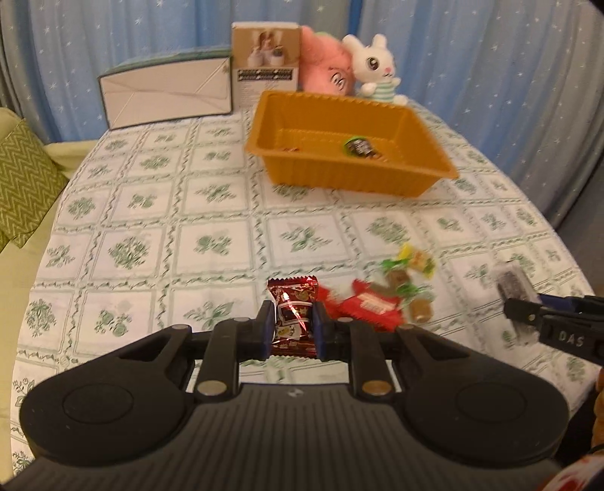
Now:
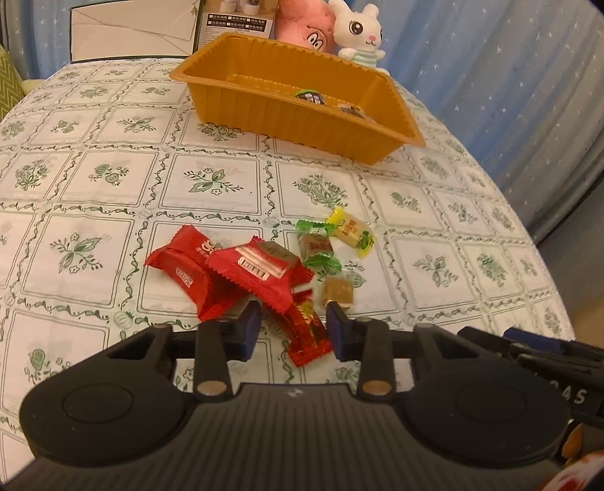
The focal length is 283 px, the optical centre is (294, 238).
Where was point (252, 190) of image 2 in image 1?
[338, 241]
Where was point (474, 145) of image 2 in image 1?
[489, 141]
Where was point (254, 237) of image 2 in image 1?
[355, 280]
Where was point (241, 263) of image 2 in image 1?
[364, 304]
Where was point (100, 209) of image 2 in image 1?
[221, 277]
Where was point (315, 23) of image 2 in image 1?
[335, 63]
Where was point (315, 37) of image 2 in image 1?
[338, 77]
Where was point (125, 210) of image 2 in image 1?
[244, 275]
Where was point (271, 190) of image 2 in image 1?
[352, 238]
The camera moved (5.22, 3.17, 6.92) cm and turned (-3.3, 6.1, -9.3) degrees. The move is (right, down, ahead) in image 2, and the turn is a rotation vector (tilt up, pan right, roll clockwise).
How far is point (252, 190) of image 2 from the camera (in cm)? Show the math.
In image 1: (338, 241)
Lens distortion: small
Corrected for the turn = (338, 241) rotated by (3.3, -6.1, 9.3) degrees = (308, 229)
Parallax in x = 308 - 252 = 56 px
Pixels from centre = 308 - 294 = 14 px
Depth = (focal length × move right - pixels from centre × move ahead) / parallax = (283 × 5.22 - 14 × 6.92) / 56 = (1477.26 - 96.88) / 56 = 1380.38 / 56 = 24.6 cm
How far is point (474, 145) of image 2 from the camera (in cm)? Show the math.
In image 1: (489, 141)
Lens distortion: too large to triangulate
Depth by eye ≈ 80.8 cm
